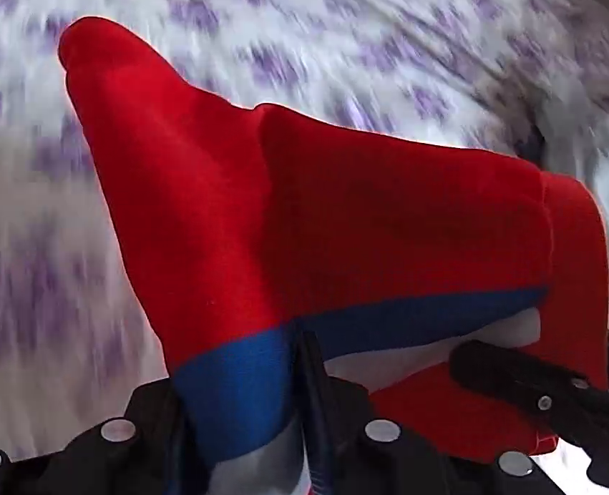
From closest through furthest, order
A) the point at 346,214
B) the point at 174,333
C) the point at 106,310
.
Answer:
the point at 174,333 < the point at 346,214 < the point at 106,310

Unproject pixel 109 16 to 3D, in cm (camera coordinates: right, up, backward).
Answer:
(-13.9, 17.1, -26.9)

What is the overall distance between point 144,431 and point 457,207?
0.113 m

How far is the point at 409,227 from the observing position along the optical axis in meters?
0.140

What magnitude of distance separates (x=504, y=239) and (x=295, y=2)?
289 millimetres

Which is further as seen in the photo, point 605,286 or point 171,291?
point 605,286

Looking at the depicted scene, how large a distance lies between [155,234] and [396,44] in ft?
1.173

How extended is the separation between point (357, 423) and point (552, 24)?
1.980 feet

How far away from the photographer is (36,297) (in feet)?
0.612

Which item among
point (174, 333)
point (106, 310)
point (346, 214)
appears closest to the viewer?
point (174, 333)

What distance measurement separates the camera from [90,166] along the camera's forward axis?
0.224 metres

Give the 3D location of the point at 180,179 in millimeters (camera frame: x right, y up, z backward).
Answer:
(-31, 17, -108)

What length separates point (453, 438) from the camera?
14.8 cm

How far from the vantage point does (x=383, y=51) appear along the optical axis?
0.372 metres

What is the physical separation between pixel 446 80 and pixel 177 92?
1.172 feet

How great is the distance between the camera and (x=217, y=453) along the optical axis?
8.6cm

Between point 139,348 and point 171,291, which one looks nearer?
point 171,291

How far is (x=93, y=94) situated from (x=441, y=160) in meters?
0.113

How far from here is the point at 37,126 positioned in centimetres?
21.5

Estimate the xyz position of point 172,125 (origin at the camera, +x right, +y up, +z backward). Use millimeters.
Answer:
(-38, 36, -121)

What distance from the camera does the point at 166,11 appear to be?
0.292m

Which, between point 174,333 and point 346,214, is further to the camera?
point 346,214

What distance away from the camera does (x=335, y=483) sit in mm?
69
